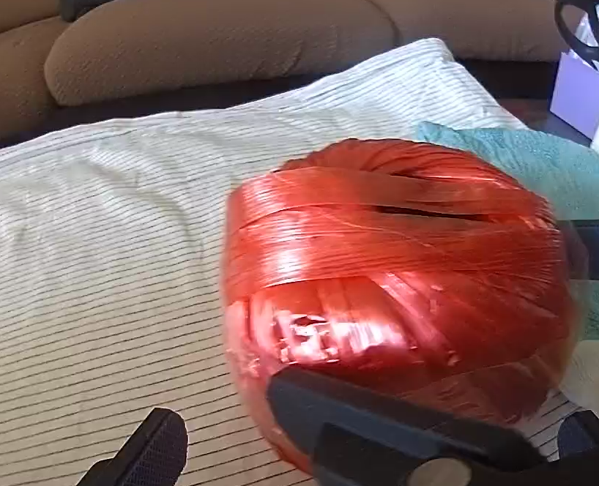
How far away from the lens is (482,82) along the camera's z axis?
901mm

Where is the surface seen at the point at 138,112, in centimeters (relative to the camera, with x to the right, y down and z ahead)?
(-28.5, -22.8, 73.2)

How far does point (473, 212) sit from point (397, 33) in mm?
812

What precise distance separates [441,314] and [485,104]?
0.912 ft

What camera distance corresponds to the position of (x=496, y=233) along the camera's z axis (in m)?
0.089

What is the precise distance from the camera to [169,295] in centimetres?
19.6

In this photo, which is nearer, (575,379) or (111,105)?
(575,379)

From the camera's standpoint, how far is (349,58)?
0.766m

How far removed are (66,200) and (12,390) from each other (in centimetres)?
13.5

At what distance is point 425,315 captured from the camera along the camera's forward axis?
0.267 ft

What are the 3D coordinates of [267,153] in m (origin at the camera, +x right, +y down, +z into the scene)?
(-0.021, -0.057, 0.284)

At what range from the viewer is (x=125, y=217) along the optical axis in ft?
0.793

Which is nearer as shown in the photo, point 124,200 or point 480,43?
point 124,200

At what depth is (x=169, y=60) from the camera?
0.696 m

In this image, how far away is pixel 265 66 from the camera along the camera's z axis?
74.1 centimetres

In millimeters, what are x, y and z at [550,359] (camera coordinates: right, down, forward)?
(56, 26, 87)

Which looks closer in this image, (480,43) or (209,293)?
(209,293)

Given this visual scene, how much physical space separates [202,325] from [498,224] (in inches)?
5.07

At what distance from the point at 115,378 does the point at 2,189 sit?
0.654 ft

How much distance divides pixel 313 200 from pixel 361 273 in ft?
0.069

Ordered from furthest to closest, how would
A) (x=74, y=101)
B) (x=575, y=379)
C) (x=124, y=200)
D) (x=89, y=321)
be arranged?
1. (x=74, y=101)
2. (x=124, y=200)
3. (x=89, y=321)
4. (x=575, y=379)

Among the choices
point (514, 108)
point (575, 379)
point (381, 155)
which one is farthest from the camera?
point (514, 108)

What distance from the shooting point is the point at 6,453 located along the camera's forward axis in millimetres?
135
